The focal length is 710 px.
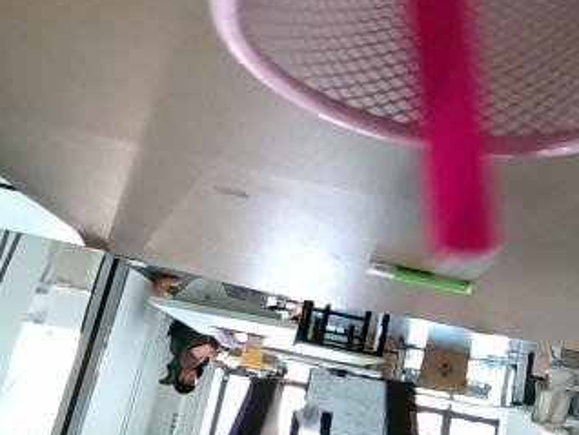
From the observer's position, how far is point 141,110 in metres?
0.489

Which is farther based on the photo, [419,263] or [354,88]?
[419,263]

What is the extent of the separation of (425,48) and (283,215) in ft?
1.957

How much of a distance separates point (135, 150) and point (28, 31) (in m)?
0.191

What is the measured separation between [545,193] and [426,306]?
2.123 ft

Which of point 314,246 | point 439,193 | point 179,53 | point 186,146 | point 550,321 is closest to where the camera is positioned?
point 439,193

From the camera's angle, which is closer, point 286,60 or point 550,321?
point 286,60

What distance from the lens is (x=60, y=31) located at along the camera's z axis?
394 millimetres

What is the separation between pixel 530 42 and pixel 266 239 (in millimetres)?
694

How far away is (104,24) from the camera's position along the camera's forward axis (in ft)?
1.222

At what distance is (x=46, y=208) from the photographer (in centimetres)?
93.1

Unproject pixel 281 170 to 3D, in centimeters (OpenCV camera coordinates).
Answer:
(-0.5, -3.7, 54.7)

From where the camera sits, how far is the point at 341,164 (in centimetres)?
50.3

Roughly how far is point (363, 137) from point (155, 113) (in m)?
0.147

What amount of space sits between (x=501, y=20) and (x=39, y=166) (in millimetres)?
649

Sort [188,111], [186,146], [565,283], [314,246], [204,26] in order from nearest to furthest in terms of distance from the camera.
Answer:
[204,26] < [188,111] < [186,146] < [565,283] < [314,246]

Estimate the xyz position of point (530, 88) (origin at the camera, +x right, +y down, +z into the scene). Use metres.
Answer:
(0.054, -0.029, 0.152)

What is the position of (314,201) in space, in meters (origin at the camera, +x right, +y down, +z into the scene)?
(0.023, -0.015, 0.617)

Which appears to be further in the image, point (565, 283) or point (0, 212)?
point (0, 212)

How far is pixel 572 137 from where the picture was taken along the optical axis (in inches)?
5.73

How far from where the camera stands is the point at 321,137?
1.504 feet

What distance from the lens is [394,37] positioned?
152mm

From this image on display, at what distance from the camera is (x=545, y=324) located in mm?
1035
